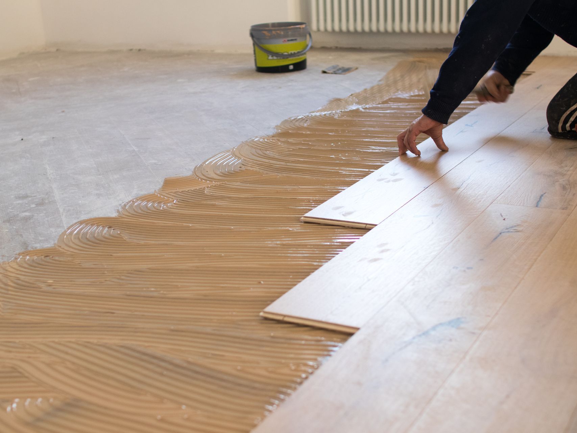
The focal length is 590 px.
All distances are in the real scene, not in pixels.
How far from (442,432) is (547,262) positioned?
0.57 m

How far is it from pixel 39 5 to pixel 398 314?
604 cm

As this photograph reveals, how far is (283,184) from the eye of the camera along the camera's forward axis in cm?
194

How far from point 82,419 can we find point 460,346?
2.04 ft

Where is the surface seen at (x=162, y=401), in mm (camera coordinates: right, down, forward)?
(-203, 298, 956)

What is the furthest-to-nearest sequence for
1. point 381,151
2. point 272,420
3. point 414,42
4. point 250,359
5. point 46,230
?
point 414,42 → point 381,151 → point 46,230 → point 250,359 → point 272,420

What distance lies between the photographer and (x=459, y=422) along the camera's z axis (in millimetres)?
826

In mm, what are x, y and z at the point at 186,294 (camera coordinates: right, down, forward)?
(-223, 170, 1298)

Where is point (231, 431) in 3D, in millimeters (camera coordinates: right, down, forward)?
(-84, 318, 878)

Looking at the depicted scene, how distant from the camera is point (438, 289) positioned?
1.17 m

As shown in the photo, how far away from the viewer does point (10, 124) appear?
3.03 m

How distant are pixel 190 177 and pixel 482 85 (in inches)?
47.8

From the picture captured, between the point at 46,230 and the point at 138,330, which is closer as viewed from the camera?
the point at 138,330

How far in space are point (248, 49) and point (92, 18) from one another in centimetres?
173

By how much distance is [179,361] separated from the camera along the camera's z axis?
1.06 meters

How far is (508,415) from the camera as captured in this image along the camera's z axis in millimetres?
832

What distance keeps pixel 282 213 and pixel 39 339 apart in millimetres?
758

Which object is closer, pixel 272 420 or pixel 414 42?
pixel 272 420

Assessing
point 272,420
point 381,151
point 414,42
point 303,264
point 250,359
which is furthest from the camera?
point 414,42

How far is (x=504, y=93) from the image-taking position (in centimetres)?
231

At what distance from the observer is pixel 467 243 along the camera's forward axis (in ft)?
4.42

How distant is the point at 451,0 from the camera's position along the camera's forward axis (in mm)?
4394
